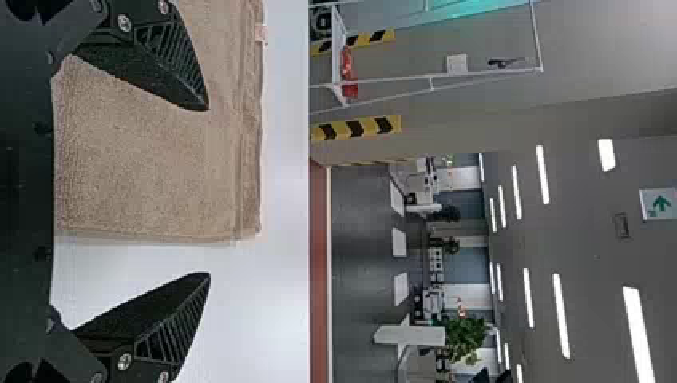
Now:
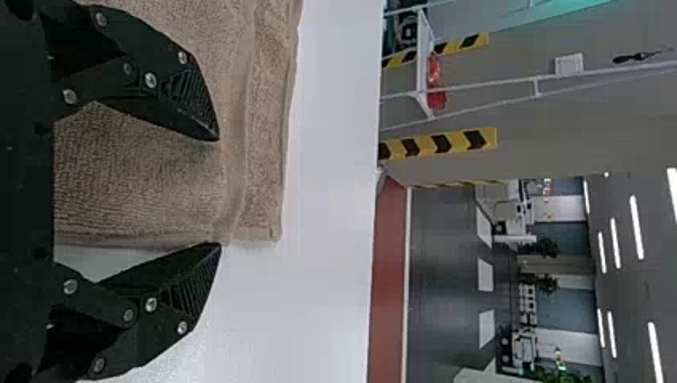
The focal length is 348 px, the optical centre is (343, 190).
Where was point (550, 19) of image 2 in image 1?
[442, 22]
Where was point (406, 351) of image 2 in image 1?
[331, 315]
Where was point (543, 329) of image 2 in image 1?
[449, 284]
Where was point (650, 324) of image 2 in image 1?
[525, 270]
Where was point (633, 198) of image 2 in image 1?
[514, 168]
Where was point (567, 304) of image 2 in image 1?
[466, 261]
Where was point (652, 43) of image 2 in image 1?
[514, 50]
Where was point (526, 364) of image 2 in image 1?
[434, 316]
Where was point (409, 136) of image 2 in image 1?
[326, 122]
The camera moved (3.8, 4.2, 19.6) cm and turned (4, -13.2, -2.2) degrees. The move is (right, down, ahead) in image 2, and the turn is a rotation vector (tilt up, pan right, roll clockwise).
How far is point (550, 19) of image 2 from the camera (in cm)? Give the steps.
Same point in image 1: (442, 22)
Lens distortion: small
Corrected for the turn = (442, 22) rotated by (-4, 13.2, 2.2) degrees = (538, 42)
Disparity in y = 42 − 19 = 23 px
Pixels from centre = 42 − 190 = -148 px
Depth = (focal length × move down − pixels from centre × move ahead) / disparity = (348 × 4.2 − (-148) × 19.6) / 23 = (1461.6 − (-2900.8)) / 23 = 4362.4 / 23 = 189.7 cm
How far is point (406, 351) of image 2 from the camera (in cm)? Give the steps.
Same point in image 1: (331, 315)
Lens distortion: small
Corrected for the turn = (331, 315) rotated by (-4, 13.2, 2.2) degrees = (407, 347)
Disparity in y = 347 − 351 = -4 px, too small to triangulate
Depth by eye ≈ 279.4 cm
